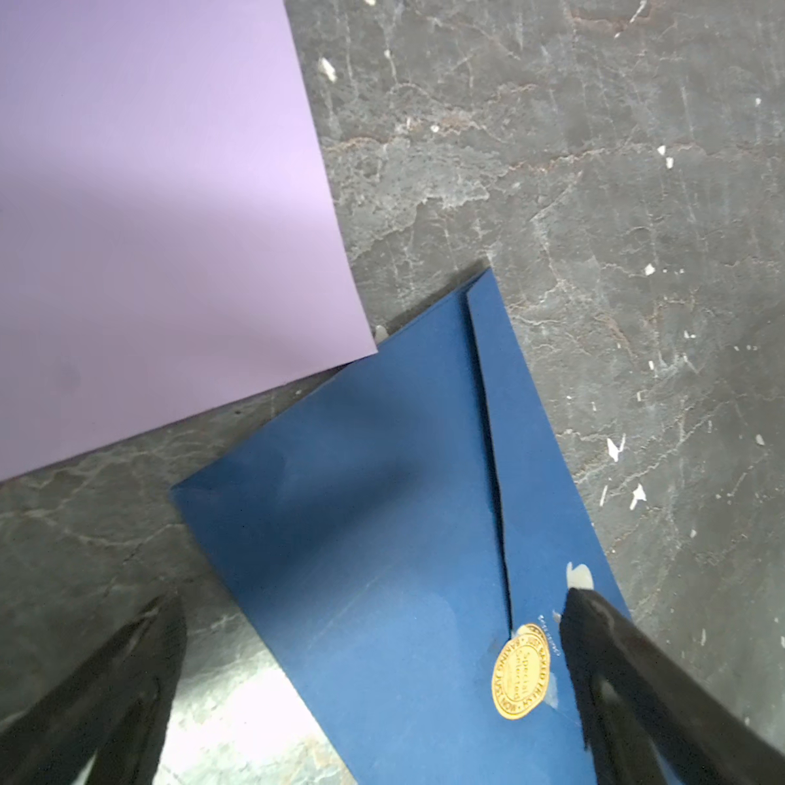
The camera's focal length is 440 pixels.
forward gap from the jaw tips along the tool axis to the lilac sheet near (45, 249): 2.7 centimetres.
camera depth of the round gold sticker near (521, 672): 14.4 centimetres.
fingertips to the envelope near (390, 524): 3.1 centimetres.
jaw alignment to the lilac sheet near (45, 249): Left by 6.6 centimetres; up by 6.9 centimetres.
end effector line-up move for the round gold sticker near (521, 672): Right by 4.8 centimetres; down by 5.9 centimetres.
